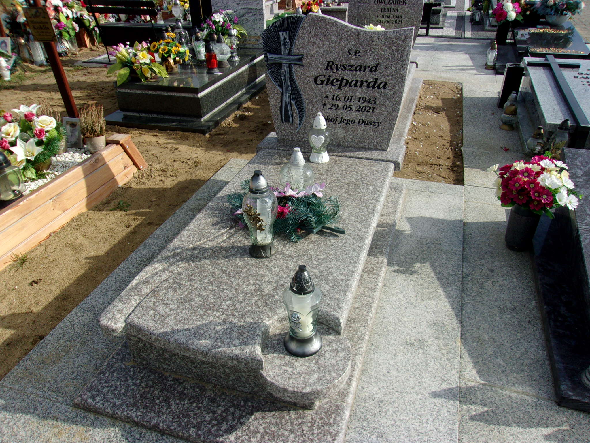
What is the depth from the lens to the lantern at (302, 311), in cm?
148.9
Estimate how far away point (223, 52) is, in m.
4.142
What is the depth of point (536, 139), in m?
3.292
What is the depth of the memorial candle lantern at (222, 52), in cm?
421.7
